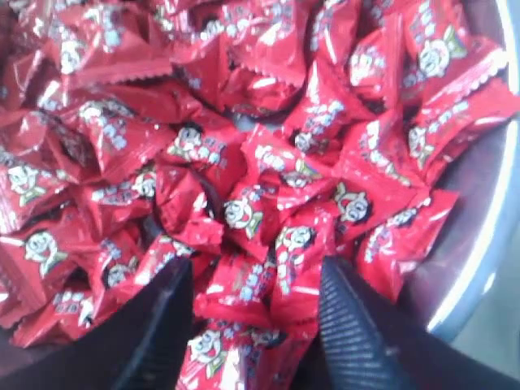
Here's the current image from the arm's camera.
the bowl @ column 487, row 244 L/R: right
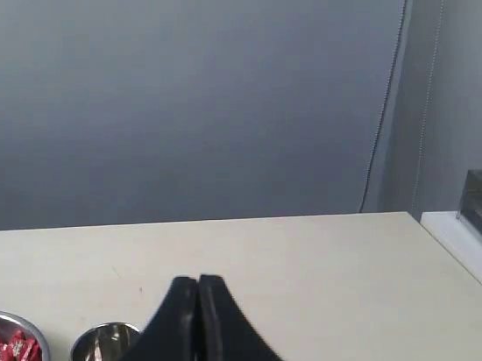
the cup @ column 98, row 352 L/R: left
